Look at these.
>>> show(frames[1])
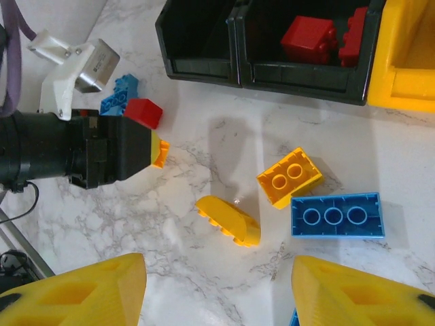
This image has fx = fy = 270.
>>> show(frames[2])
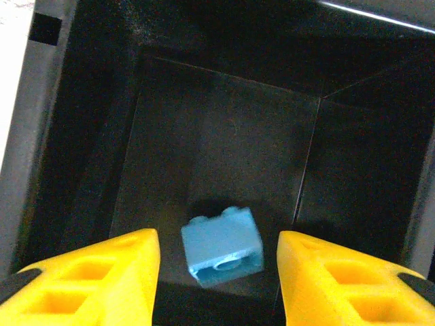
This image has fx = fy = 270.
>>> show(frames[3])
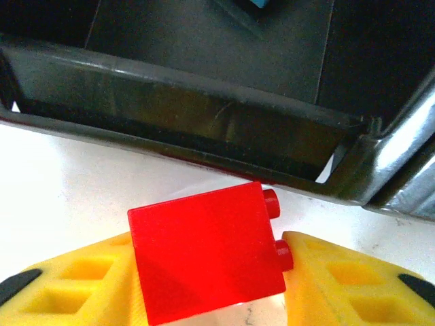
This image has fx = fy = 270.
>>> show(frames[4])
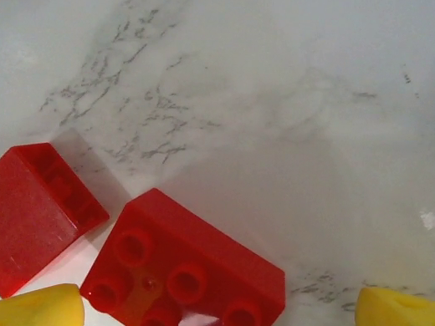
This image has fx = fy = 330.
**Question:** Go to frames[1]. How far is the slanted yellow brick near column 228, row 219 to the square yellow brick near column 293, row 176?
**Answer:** Best guess: 2.7 in.

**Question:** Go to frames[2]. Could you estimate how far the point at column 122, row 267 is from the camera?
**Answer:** Looks like 2.6 in.

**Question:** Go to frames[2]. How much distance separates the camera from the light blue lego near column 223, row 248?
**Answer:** The camera is 4.4 in from the light blue lego near column 223, row 248.

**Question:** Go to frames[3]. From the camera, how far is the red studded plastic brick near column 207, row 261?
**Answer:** Approximately 2.8 in.

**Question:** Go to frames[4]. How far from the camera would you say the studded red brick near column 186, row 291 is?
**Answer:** About 3.2 in from the camera.

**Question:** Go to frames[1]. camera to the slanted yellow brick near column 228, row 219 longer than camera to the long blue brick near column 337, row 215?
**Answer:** yes

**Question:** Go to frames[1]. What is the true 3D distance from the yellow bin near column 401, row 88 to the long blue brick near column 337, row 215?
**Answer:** About 4.0 in apart.

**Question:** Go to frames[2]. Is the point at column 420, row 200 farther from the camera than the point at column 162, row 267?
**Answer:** no

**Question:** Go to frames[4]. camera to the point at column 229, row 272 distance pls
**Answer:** It's about 3.2 in away.

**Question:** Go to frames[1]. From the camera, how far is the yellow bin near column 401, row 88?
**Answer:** Roughly 7.4 in.

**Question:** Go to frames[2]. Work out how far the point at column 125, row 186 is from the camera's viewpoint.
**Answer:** 5.5 in.

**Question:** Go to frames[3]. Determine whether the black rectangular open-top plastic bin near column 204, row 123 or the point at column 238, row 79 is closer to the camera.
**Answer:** Pretty sure it's the black rectangular open-top plastic bin near column 204, row 123.

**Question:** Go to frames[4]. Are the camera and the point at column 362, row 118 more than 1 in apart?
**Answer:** yes

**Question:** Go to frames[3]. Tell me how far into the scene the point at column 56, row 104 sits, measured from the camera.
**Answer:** It's 2.9 in away.

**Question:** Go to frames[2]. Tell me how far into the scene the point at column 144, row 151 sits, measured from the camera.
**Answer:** That's 5.5 in.

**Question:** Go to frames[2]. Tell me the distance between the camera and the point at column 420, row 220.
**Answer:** It's roughly 3.1 in from the lens.

